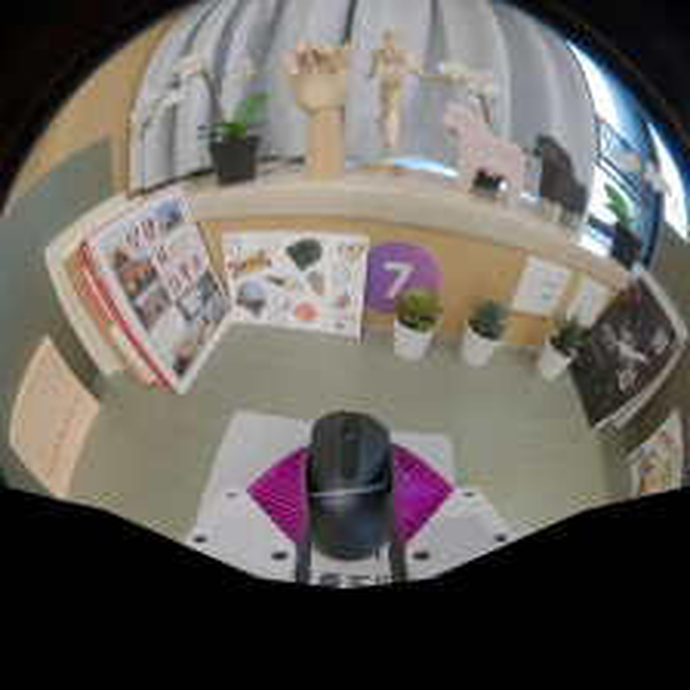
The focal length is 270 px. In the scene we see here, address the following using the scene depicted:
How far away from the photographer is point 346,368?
35.6 cm

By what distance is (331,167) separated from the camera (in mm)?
310

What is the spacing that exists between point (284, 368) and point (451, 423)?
0.734 ft

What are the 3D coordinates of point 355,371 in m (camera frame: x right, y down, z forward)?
(0.013, 0.035, 0.353)

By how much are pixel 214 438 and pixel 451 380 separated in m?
0.310

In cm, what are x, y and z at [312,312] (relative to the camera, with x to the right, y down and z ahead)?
(-4.8, -4.6, 38.8)

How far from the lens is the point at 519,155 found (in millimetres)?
236

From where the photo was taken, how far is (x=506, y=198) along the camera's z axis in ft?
0.968

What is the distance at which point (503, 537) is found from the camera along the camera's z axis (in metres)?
0.059

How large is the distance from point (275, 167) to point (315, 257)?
275mm

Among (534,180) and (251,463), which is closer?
(251,463)

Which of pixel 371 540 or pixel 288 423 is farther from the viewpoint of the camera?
pixel 288 423

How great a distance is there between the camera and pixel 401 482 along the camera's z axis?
4.26 inches

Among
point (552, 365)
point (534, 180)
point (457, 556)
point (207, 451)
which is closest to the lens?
point (457, 556)

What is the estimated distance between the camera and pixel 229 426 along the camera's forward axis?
0.283 meters

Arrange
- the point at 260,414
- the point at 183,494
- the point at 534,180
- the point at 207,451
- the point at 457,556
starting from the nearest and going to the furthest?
1. the point at 457,556
2. the point at 183,494
3. the point at 207,451
4. the point at 260,414
5. the point at 534,180

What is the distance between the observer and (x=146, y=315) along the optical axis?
0.246m

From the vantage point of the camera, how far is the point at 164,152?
0.475 m

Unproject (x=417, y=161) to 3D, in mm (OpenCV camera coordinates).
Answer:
(197, -500, 594)

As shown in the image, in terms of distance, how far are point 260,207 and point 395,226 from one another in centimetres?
17.4

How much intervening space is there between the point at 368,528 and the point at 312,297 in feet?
1.018

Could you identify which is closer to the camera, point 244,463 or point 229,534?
point 229,534

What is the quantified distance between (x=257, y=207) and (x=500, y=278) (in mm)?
339
